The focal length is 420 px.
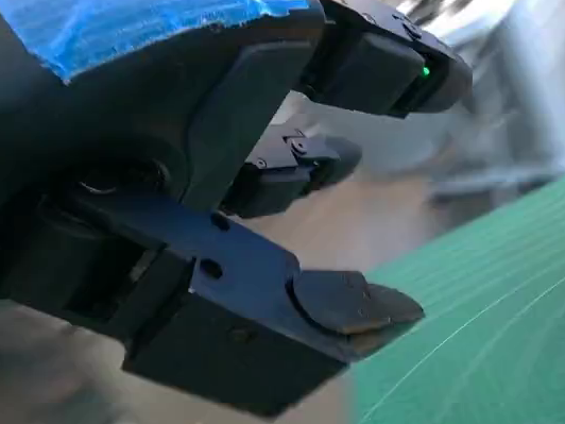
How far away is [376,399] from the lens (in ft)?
1.179

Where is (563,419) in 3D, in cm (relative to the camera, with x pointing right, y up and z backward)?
(18.3, -13.5, -25.9)

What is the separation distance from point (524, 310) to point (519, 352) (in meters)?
0.043

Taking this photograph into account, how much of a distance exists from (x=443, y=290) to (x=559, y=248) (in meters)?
0.113

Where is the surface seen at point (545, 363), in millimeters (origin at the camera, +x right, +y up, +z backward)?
(194, -112, -294)

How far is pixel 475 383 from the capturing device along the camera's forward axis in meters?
0.316

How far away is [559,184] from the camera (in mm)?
439

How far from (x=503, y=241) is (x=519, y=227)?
0.023 m

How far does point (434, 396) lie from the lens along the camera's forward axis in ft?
1.074

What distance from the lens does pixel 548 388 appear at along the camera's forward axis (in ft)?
0.916

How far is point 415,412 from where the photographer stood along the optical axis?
32.6 cm

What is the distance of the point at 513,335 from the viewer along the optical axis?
329mm

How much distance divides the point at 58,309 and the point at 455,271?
425 mm

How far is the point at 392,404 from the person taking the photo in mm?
346

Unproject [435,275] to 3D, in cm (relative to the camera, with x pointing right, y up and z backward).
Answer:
(16.6, -6.9, -44.1)

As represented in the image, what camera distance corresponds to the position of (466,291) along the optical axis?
15.61 inches

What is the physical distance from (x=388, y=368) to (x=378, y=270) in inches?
6.06
